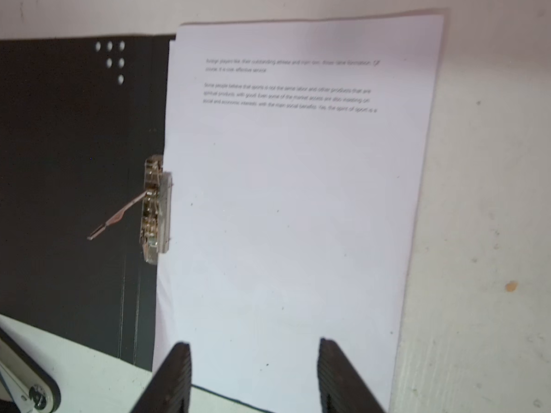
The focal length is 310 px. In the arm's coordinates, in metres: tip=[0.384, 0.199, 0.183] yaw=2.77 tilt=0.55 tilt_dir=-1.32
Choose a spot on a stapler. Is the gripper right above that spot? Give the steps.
Stapler: pixel (13, 389)
Spot straight below the gripper: (317, 241)
Gap right in the image ≈ -0.349 m
Gap up in the image ≈ -0.184 m
Image right, in the arm's axes = (cos(yaw), sin(yaw)) = (cos(2.77), sin(2.77)) = (-0.932, 0.363)
Image up, in the arm's axes = (-sin(yaw), cos(yaw)) = (-0.363, -0.932)
Move = gap right * image right + gap up * image up = -0.349 * (-0.932, 0.363) + (-0.184) * (-0.363, -0.932) = (0.392, 0.045) m
New position = tip + move = (0.384, 0.199) + (0.392, 0.045) = (0.776, 0.244) m
Distance to move = sqrt(0.392^2 + 0.045^2) = 0.395 m
Lined up (within 0.02 m)? 0.395 >= 0.02, so no
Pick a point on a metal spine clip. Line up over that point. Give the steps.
Metal spine clip: pixel (157, 179)
Spot straight below the gripper: (317, 241)
Gap right in the image ≈ -0.148 m
Gap up in the image ≈ 0.046 m
Image right, in the arm's axes = (cos(yaw), sin(yaw)) = (cos(2.77), sin(2.77)) = (-0.932, 0.363)
Image up, in the arm's axes = (-sin(yaw), cos(yaw)) = (-0.363, -0.932)
Move = gap right * image right + gap up * image up = -0.148 * (-0.932, 0.363) + 0.046 * (-0.363, -0.932) = (0.121, -0.097) m
New position = tip + move = (0.384, 0.199) + (0.121, -0.097) = (0.505, 0.102) m
Distance to move = sqrt(0.121^2 + (-0.097)^2) = 0.155 m
Lined up already (within 0.02 m)? 0.155 >= 0.02, so no
